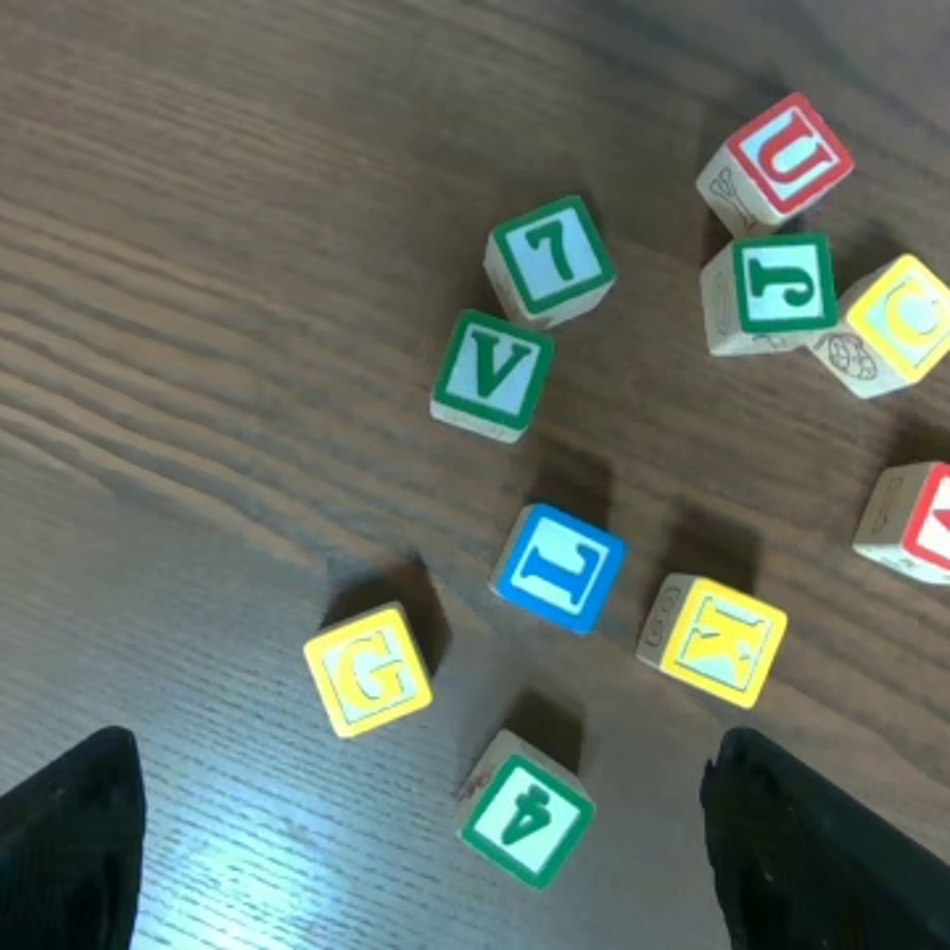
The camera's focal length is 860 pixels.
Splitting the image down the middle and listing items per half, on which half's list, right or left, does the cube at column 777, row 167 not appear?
left
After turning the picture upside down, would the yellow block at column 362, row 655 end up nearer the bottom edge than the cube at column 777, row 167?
no
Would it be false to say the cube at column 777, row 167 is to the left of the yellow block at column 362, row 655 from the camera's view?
yes
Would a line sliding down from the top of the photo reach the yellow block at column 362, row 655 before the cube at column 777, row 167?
no
